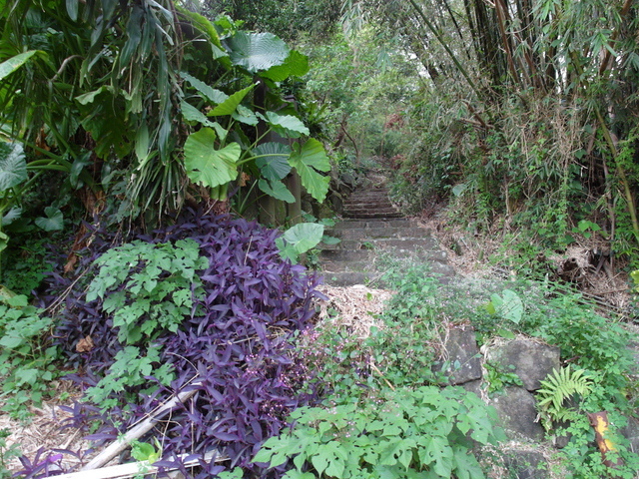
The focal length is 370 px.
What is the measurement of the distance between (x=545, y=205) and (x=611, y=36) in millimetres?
1291

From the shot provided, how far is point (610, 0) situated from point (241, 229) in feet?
9.04

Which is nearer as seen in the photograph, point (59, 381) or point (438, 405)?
point (438, 405)

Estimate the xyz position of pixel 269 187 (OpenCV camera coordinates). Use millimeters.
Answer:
(-375, -390, 2727)

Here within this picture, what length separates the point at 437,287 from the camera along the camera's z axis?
2.39 metres

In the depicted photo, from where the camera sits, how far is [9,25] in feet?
6.39

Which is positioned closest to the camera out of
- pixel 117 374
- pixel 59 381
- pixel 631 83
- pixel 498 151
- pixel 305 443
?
pixel 305 443

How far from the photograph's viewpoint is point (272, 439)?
1.52 meters

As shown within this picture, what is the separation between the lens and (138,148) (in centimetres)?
201

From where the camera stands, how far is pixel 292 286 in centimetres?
211

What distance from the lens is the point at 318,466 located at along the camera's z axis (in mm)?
1346

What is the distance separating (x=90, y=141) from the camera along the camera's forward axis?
2529 mm

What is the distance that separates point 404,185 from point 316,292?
4042 mm

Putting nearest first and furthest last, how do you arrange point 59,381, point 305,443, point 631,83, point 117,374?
point 305,443, point 117,374, point 59,381, point 631,83

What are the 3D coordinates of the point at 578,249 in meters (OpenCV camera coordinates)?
(2.12, 0.09, 2.99)

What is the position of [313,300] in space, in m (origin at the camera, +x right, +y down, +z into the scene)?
(-0.04, 0.38, 2.24)

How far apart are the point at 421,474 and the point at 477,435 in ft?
0.90

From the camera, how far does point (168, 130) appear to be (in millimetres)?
1958

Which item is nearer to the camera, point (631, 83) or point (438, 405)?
point (438, 405)

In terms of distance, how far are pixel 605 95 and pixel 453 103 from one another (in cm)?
137

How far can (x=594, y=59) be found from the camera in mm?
2689

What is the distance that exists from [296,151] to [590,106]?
225 centimetres
